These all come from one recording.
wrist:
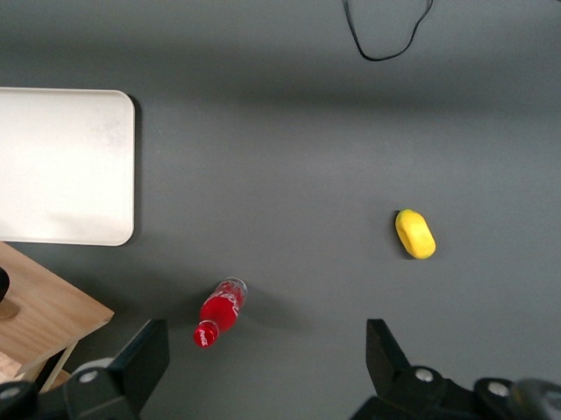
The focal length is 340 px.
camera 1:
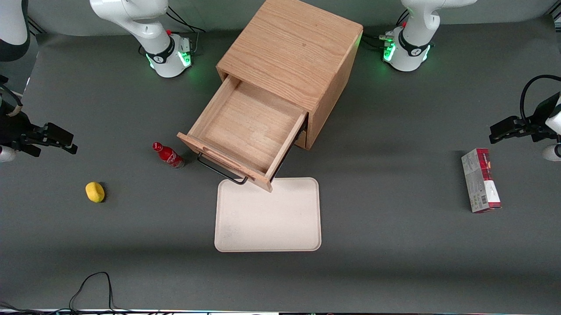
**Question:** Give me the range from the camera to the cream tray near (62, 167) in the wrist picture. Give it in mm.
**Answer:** About 596 millimetres.

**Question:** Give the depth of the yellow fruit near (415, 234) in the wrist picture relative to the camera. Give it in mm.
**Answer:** Around 536 millimetres.

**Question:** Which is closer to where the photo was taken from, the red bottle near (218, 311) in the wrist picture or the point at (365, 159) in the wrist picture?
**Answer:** The red bottle near (218, 311) in the wrist picture.

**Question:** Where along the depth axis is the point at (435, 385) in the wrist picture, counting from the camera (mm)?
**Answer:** Looks like 91 millimetres.

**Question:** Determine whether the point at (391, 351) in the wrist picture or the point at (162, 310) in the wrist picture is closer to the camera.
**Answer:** The point at (391, 351) in the wrist picture is nearer.

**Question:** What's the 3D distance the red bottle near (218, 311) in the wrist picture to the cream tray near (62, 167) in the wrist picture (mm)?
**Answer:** Best guess: 396 millimetres.

